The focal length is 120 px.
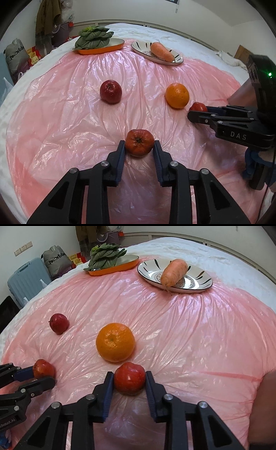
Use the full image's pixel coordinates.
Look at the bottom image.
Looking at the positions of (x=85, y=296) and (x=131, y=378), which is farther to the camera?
(x=85, y=296)

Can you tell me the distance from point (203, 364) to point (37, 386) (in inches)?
7.73

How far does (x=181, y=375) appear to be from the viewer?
11.2cm

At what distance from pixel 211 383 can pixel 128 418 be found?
0.306 ft

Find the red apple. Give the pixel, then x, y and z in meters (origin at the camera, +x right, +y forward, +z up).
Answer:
(129, 380), at (-0.007, 0.099, -0.037)

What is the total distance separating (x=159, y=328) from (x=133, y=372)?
71 mm

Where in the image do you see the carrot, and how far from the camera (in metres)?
(174, 271), 0.198 metres

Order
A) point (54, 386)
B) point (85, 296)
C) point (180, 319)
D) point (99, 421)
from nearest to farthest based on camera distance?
point (99, 421), point (54, 386), point (180, 319), point (85, 296)

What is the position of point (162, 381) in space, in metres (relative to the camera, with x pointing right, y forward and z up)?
(0.025, 0.111, -0.043)

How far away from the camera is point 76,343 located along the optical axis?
0.484 feet

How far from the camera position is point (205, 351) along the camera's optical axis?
12.5cm

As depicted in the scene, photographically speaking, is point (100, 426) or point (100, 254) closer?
point (100, 426)

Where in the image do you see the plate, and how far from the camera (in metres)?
(201, 281), 0.238 metres

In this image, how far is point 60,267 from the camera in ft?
3.089

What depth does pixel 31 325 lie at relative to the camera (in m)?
0.177

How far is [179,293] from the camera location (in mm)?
199

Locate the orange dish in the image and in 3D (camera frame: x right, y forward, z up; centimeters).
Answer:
(124,265), at (-3.2, 27.5, 19.7)

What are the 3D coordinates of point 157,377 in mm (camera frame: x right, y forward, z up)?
(21, 114, -40)

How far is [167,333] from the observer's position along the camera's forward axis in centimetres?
14.6

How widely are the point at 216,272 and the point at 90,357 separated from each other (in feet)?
1.380

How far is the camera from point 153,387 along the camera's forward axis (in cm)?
9.0
